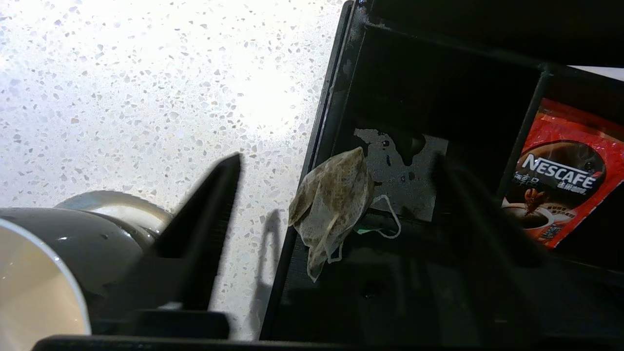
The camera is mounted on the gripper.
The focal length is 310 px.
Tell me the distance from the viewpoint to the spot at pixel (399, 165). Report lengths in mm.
192

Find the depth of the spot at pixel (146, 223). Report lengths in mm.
191

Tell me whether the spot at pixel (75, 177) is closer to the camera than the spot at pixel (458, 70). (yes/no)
No.

